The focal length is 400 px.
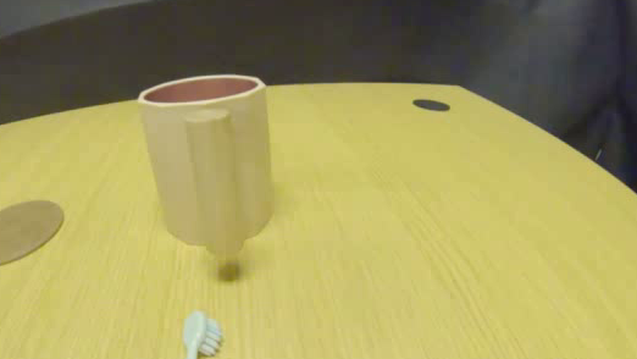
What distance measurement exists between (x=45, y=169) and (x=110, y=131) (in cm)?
12.1

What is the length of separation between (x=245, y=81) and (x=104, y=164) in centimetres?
21.0

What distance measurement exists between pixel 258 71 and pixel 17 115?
43.8 centimetres

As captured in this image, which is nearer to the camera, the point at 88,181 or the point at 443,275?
the point at 443,275

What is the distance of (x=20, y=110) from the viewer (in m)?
0.54

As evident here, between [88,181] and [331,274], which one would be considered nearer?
[331,274]

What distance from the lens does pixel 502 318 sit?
0.626 feet

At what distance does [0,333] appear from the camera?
0.479 feet

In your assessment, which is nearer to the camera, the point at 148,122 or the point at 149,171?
the point at 148,122

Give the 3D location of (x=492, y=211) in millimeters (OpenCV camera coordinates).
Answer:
(143, 22, 293)

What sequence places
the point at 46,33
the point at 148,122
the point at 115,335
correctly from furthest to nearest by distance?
the point at 46,33 > the point at 148,122 > the point at 115,335

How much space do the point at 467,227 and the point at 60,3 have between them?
647mm

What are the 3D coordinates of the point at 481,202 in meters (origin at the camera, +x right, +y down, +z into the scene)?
(0.137, 0.015, 0.305)

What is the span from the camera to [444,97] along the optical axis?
0.60 m

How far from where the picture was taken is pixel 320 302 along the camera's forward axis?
7.78 inches

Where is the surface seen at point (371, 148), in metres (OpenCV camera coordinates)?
(0.055, -0.036, 0.393)

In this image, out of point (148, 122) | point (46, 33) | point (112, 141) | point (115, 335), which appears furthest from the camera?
point (46, 33)

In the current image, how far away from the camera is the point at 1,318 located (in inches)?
6.18

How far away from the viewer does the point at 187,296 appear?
19.4cm

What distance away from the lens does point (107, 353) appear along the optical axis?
150mm

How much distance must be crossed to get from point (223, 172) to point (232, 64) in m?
0.48

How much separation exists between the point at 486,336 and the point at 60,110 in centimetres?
69.0

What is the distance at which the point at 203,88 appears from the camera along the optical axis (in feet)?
0.83
